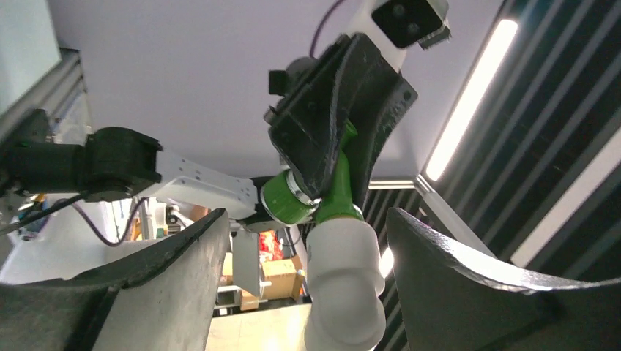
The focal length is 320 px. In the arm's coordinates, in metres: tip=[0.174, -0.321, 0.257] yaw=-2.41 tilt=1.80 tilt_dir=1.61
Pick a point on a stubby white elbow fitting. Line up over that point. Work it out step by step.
Stubby white elbow fitting: at (346, 325)
Where the gripper would land: (307, 213)
Gap right in the picture ≈ 0.027 m
Gap up in the picture ≈ 0.043 m, ignoring height (the point only appears below the landing spot because of the viewpoint)
Picture right, in the arm's axes = (cos(yaw), sin(yaw)) = (cos(-2.41), sin(-2.41)) = (-0.744, -0.668)
Picture up, in the arm's axes = (-sin(yaw), cos(yaw)) = (0.668, -0.744)
Move = gap right × picture right + gap up × picture up = 0.027 × (-0.744, -0.668) + 0.043 × (0.668, -0.744) = (0.009, -0.050) m
New position = tip + move = (0.174, -0.321) + (0.009, -0.050) = (0.183, -0.371) m
Length of the move = √(0.009² + (-0.050)²) = 0.051 m
Lined up already (within 0.02 m)? 0.051 ≥ 0.02, so no
